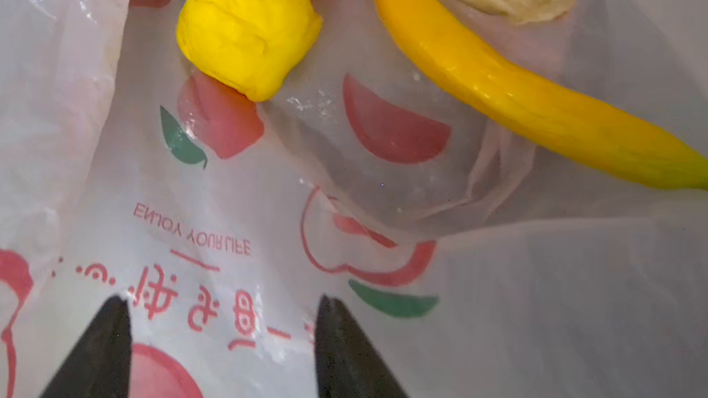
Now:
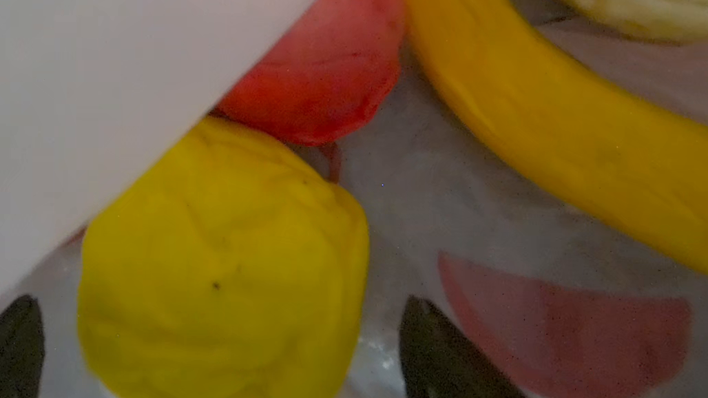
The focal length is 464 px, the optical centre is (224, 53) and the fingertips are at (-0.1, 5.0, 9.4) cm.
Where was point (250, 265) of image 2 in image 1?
out of view
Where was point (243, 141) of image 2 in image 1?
out of view
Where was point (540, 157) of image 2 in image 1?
[407, 29]
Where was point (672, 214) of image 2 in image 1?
[450, 61]
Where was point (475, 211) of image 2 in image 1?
[371, 62]
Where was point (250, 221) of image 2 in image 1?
out of view
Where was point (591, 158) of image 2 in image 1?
[430, 34]
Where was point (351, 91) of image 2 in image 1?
out of view
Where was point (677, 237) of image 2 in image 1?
[449, 71]
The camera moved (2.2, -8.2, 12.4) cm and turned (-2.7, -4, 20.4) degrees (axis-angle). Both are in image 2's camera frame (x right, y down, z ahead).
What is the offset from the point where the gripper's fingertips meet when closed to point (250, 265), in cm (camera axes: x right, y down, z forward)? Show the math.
In image 1: out of view, so can't triangulate
Depth ~ 9.3 cm
Right of the camera ~ 0.5 cm
Down from the camera ~ 4.0 cm
From the fingertips = (right, down, depth) - fingertips = (0.5, 4.0, 9.3) - (-0.1, 5.0, 9.4) = (0.6, -1.0, -0.1) cm
Would closing now pinch that exact spot? maybe
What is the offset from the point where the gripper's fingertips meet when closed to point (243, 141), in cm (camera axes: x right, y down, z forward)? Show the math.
In image 1: out of view, so can't triangulate
Depth ~ 10.9 cm
Right of the camera ~ 0.4 cm
Down from the camera ~ 1.9 cm
From the fingertips = (right, down, depth) - fingertips = (0.4, 1.9, 10.9) - (-0.1, 5.0, 9.4) = (0.5, -3.1, 1.5) cm
Would closing now pinch that exact spot? no
